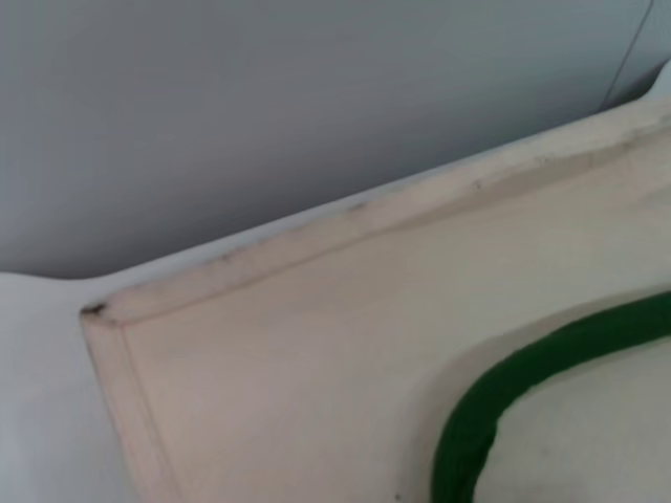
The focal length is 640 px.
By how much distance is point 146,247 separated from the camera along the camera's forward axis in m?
0.34

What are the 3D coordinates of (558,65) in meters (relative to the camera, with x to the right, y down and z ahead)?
(0.126, -0.104, 0.354)

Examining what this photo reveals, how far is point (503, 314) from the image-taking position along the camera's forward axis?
0.878ft

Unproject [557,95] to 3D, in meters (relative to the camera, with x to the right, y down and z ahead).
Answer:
(0.133, -0.092, 0.375)

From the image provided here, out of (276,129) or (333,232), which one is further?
(276,129)

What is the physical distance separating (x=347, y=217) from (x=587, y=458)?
0.442 ft

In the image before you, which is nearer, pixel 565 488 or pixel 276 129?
pixel 565 488

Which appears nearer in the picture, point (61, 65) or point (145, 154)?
point (61, 65)

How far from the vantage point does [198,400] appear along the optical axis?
255 mm

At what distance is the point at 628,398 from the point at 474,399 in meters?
0.06

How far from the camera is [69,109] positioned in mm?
255

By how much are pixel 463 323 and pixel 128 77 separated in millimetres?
168

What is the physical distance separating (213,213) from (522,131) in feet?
0.63

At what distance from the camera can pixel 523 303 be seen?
26.9cm

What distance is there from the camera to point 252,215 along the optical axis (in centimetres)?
35.4

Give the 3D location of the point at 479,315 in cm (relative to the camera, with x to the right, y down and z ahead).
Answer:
(6.3, 2.6, 26.7)

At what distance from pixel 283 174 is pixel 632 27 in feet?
0.68

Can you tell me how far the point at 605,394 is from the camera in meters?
0.26

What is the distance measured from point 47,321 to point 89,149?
93 millimetres

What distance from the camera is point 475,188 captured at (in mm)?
258

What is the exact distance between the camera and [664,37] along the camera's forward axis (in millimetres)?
372
